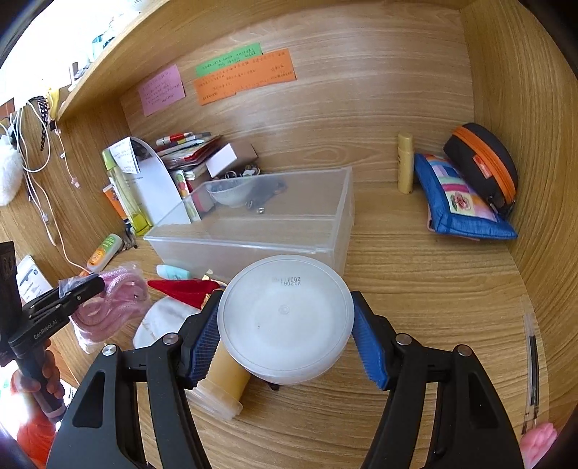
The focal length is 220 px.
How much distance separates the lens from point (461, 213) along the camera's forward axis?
19.5 cm

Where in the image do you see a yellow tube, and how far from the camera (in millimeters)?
[405,162], 305 millimeters

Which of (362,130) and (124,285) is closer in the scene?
(124,285)

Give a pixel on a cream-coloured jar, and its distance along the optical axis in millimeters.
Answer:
[220, 386], 121 millimeters

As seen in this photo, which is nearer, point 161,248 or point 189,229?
point 161,248

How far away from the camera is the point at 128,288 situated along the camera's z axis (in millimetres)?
219

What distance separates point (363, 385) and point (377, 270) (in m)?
0.131

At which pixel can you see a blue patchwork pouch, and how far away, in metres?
(459, 198), 0.203 metres

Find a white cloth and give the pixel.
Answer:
(159, 325)

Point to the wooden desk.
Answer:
(415, 289)

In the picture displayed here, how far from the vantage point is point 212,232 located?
1.225 feet

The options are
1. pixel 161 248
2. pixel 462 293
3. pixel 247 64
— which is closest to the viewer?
pixel 462 293

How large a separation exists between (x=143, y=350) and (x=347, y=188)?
229 mm

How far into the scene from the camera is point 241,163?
15.66 inches

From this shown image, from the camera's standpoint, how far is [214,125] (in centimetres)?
40.8

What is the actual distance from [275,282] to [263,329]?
25mm

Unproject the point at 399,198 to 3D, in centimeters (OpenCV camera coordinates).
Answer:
(18.9, -6.6, 33.5)

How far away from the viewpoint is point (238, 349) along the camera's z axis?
85 millimetres

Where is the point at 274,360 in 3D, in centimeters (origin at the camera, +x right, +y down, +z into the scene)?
(-0.5, 5.0, 8.1)

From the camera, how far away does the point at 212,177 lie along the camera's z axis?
0.397 metres

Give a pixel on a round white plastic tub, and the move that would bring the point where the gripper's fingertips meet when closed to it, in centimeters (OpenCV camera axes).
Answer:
(285,318), offset (-0.1, -0.2, -3.5)

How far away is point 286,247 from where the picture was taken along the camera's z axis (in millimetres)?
180

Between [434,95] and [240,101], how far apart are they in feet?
1.157
